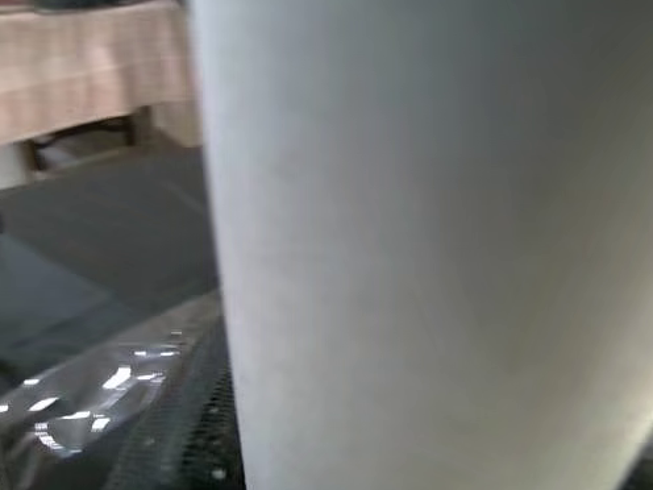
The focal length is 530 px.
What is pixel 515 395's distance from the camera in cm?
5.6

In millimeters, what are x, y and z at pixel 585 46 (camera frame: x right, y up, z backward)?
(20, 15, -40)

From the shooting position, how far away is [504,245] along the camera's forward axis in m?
0.048

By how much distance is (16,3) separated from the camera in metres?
0.799

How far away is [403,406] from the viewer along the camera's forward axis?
0.193 ft

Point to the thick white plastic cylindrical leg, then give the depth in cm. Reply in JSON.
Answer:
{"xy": [460, 254], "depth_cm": 5.0}

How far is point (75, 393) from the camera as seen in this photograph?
0.895 ft

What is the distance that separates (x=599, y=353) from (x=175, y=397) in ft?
0.157

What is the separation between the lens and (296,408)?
6.2cm

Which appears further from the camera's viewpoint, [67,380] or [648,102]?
[67,380]

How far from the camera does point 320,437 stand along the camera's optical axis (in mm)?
62

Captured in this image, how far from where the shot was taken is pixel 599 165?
0.043m

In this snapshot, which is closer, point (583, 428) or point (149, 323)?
point (583, 428)

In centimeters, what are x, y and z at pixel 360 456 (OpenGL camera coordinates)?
(0.4, -2.5, -6.3)

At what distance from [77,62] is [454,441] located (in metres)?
0.971

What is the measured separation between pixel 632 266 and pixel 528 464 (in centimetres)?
2.7

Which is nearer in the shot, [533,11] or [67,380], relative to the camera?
[533,11]

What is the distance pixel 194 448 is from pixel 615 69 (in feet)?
0.186
